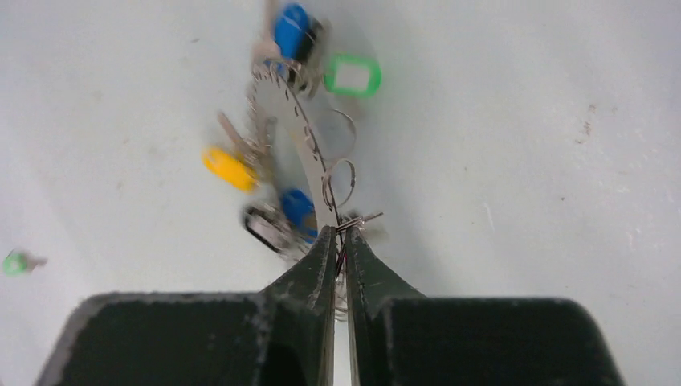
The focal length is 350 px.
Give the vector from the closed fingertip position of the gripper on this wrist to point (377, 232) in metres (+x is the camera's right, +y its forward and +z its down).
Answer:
(0.025, 0.098, 0.010)

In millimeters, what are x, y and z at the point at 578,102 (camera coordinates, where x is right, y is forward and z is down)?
(128, 186, -50)

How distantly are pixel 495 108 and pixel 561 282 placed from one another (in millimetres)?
113

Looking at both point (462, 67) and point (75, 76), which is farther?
point (75, 76)

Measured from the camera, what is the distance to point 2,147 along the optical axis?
40.4 cm

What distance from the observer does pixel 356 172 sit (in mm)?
243

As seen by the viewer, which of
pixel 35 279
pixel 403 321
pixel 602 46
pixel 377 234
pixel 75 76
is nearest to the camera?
pixel 403 321

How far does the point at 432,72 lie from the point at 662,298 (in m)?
0.182

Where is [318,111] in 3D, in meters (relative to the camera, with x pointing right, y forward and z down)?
(-0.018, 0.245, -0.059)

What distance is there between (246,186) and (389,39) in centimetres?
15.1

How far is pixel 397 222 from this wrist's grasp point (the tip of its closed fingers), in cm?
9.8

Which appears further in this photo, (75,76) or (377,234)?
(75,76)

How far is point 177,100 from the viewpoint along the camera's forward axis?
0.291m

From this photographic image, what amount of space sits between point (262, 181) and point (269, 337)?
0.250 m

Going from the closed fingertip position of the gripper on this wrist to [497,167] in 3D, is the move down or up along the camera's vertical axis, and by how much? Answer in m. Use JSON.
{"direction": "up", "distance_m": 0.033}

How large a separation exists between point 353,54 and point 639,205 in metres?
0.187

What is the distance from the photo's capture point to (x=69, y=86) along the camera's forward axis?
1.112ft

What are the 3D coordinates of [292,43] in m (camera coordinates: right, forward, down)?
(-0.033, 0.224, -0.098)

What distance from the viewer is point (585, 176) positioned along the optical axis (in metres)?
0.192

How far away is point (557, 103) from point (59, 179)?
473 mm

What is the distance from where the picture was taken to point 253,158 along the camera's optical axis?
26.9 cm

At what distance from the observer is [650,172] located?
181 mm

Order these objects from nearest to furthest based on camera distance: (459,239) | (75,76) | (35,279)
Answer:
(459,239) < (75,76) < (35,279)

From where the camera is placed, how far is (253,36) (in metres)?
0.251

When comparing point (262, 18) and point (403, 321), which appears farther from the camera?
point (262, 18)

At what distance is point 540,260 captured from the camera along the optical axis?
0.211 m

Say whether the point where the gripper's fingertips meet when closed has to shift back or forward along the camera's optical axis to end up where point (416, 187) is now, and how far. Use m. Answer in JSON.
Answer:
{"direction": "forward", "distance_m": 0.080}
